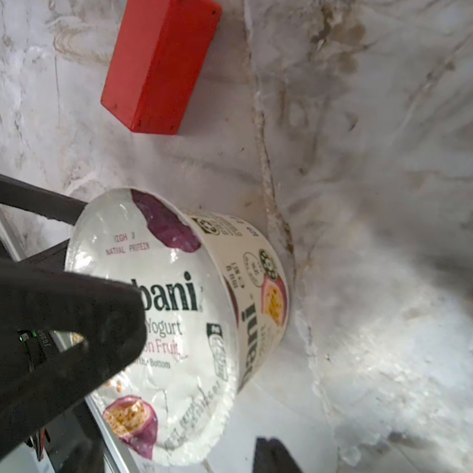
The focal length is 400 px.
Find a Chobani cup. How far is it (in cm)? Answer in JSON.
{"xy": [198, 258], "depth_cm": 12.3}
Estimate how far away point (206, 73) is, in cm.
18.4
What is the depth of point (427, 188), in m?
0.13
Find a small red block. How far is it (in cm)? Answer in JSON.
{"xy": [170, 21], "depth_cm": 15.9}
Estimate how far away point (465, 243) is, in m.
0.12
